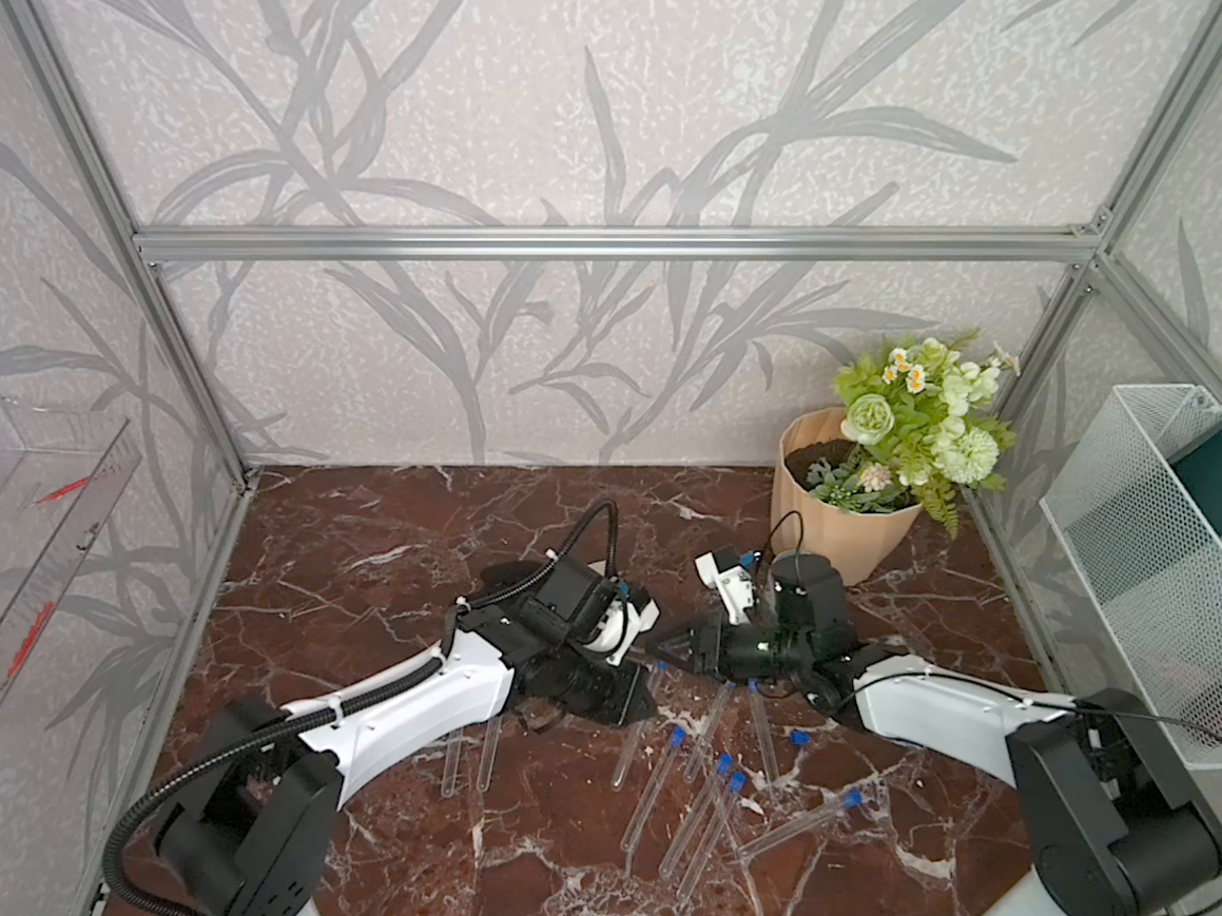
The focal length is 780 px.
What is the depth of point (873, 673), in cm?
66.3
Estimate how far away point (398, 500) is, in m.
1.207
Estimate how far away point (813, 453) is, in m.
1.087
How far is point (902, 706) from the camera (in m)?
0.622
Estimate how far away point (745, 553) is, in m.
0.849
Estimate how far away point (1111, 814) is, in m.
0.468
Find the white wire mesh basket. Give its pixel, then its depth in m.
(1130, 529), 0.992 m
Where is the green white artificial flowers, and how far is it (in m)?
(907, 449), 0.882 m
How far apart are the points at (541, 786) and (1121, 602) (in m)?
0.658
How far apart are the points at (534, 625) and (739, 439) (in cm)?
66.7
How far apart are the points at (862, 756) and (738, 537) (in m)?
0.360
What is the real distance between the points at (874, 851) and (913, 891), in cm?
5.2
